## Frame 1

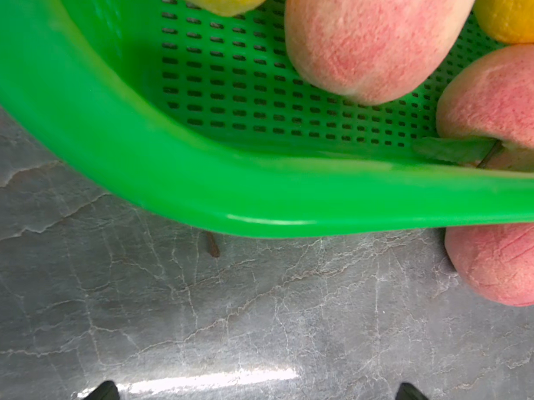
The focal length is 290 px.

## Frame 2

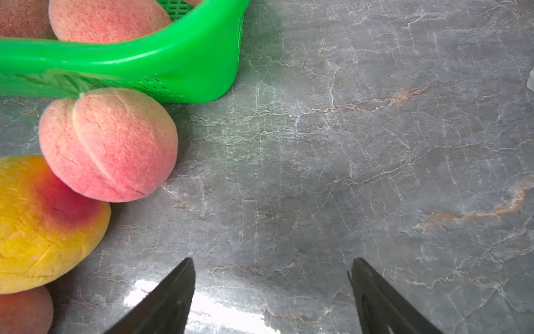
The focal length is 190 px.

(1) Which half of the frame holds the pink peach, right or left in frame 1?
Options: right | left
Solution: right
